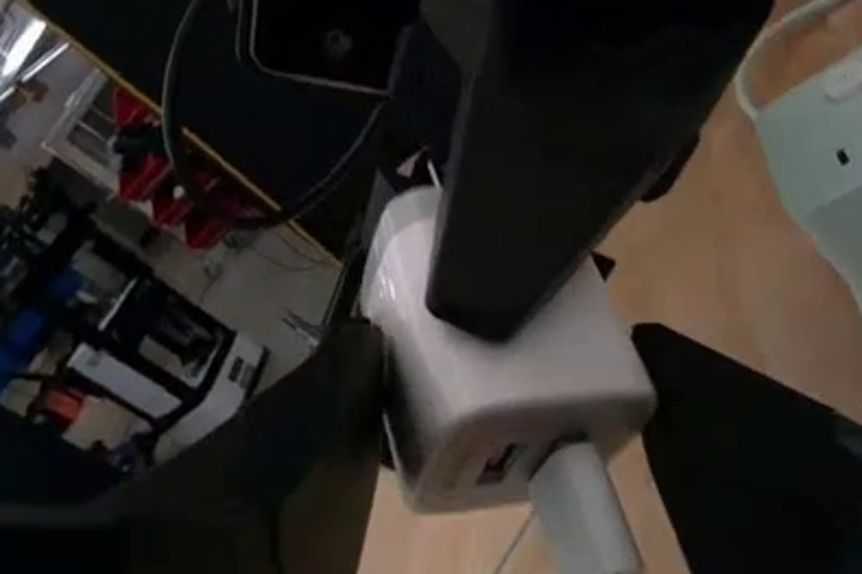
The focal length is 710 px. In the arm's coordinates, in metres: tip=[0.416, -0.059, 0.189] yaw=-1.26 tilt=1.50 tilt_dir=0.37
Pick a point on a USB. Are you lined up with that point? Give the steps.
USB: pixel (592, 533)
Where the gripper would land if it went straight down: (502, 353)
Offset right in the picture ≈ 0.001 m
Offset up in the picture ≈ -0.026 m
Picture right, in the arm's axes = (cos(yaw), sin(yaw)) = (cos(-1.26), sin(-1.26)) = (0.306, -0.952)
Picture up, in the arm's axes = (-sin(yaw), cos(yaw)) = (0.952, 0.306)
Move = offset right × picture right + offset up × picture up = 0.001 × (0.306, -0.952) + (-0.026) × (0.952, 0.306) = (-0.024, -0.009) m
Goal = tip + move = (0.416, -0.059) + (-0.024, -0.009) = (0.392, -0.068) m
Distance to move = √((-0.024)² + (-0.009)²) = 0.026 m
Lined up (within 0.02 m)? 0.026 ≥ 0.02, so no
